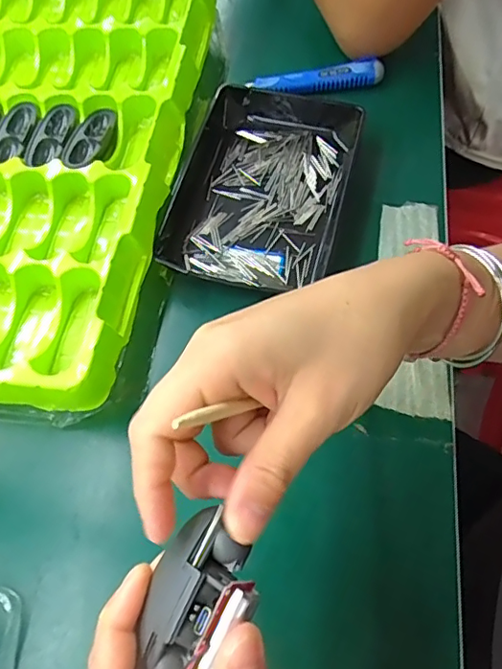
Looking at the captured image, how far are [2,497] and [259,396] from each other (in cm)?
24.9

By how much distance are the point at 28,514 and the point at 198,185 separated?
267 mm

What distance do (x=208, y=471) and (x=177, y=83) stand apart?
30.4 centimetres

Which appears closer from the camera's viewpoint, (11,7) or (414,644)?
(414,644)

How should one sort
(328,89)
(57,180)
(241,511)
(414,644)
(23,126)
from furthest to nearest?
1. (328,89)
2. (23,126)
3. (57,180)
4. (414,644)
5. (241,511)

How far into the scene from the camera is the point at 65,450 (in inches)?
15.17

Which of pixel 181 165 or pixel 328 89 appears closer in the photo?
pixel 181 165

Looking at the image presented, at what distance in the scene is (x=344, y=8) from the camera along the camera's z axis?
456 millimetres

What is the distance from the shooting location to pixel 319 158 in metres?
0.43

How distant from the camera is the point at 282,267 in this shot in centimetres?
38.5

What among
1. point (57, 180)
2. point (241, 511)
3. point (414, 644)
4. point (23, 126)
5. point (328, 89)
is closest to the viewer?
point (241, 511)

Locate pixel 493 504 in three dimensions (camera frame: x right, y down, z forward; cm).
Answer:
(20.5, 14.4, 45.0)

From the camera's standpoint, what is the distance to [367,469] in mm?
330

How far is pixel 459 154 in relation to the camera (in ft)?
2.11

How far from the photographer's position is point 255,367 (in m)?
0.18

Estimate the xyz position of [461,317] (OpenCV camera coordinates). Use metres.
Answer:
(0.092, -0.007, 0.234)

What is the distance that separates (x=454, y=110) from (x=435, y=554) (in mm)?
478

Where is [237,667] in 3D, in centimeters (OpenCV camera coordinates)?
(-0.5, 11.1, 17.7)

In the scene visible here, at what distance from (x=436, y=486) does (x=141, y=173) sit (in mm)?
272

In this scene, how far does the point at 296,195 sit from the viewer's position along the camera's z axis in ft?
1.36

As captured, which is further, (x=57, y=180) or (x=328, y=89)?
(x=328, y=89)

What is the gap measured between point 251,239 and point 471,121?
13.43 inches

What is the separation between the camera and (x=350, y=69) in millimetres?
457
